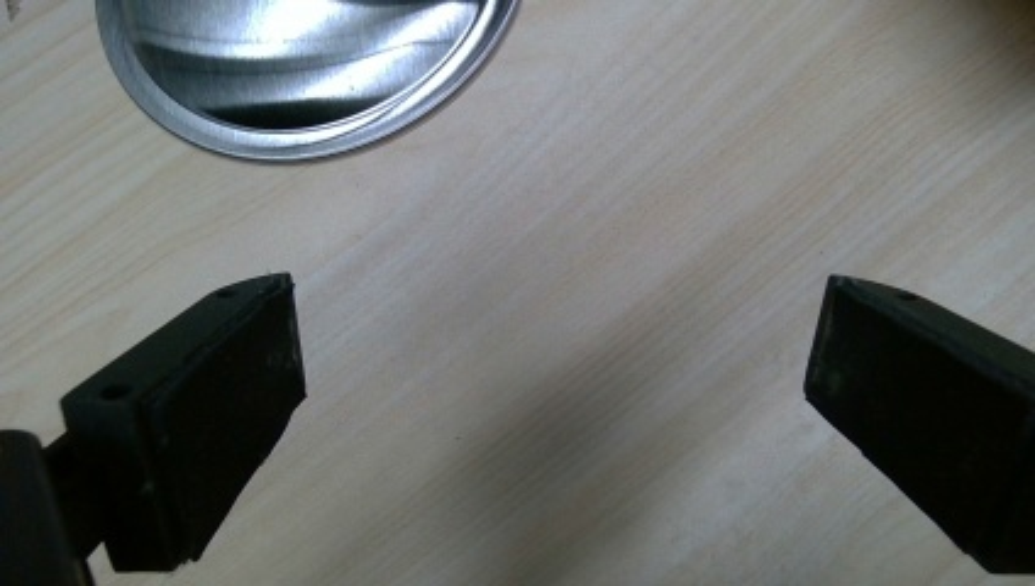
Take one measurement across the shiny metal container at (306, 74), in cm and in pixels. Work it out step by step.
True span ≈ 11.7 cm
Edges: (118, 80), (469, 80)
Span in the image = 469 - 118 = 351 px
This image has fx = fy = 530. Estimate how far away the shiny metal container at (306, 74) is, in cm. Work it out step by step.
Depth = focal length * true span / span in the image = 530 * 11.7 / 351 = 17.7 cm
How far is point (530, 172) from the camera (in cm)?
15.8
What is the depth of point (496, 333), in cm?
15.0
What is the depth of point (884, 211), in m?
0.147
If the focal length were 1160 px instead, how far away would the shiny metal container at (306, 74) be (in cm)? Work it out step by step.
Depth = focal length * true span / span in the image = 1160 * 11.7 / 351 = 38.7 cm
